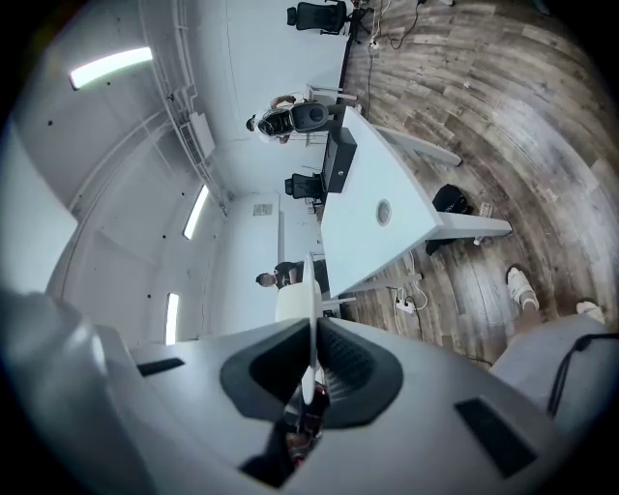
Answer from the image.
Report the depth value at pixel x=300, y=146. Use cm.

Maybe 306.1cm.

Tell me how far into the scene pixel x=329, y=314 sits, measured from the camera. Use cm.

The camera is 267.4cm from pixel x=329, y=314.

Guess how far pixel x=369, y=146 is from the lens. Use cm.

I'd say 33.3cm.

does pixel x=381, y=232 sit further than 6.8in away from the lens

Yep

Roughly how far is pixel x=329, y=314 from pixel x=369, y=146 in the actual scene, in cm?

Around 282.1cm.

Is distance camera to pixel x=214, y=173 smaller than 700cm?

Yep

